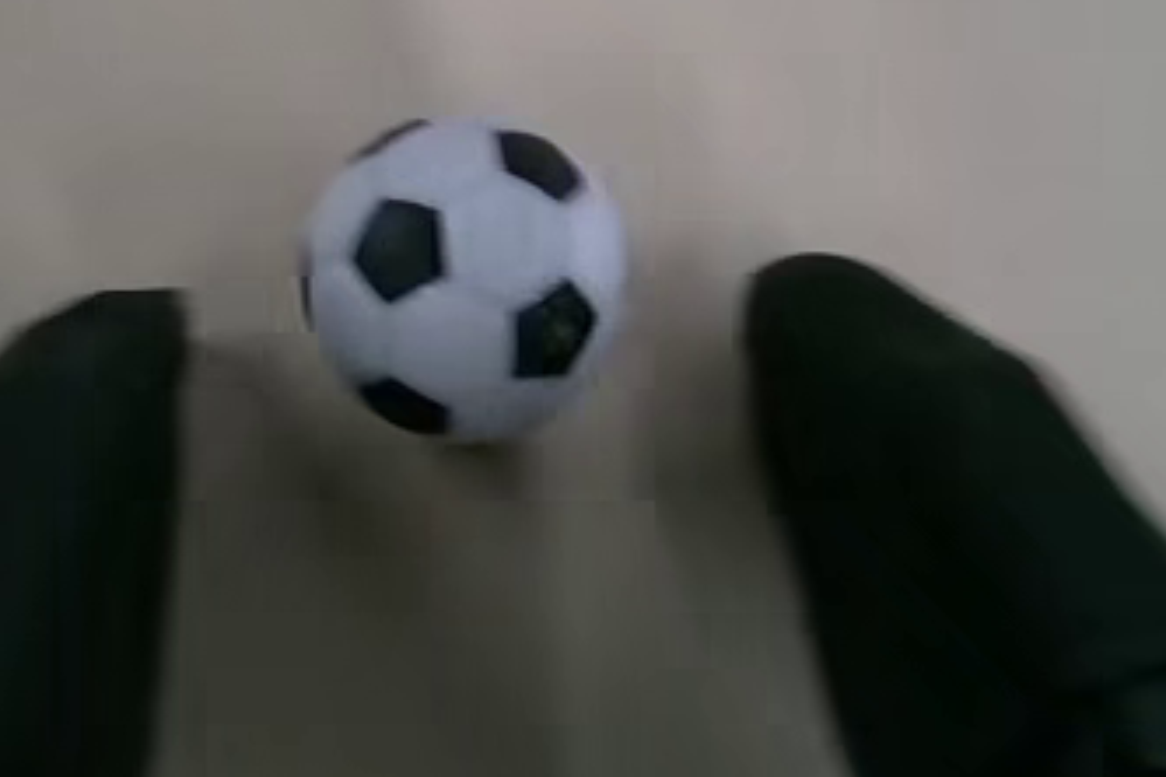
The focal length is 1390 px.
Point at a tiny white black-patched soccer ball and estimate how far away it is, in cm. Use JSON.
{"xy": [460, 278], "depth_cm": 8.7}
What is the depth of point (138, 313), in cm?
9.5
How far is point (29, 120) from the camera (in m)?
0.119
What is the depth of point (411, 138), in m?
0.093
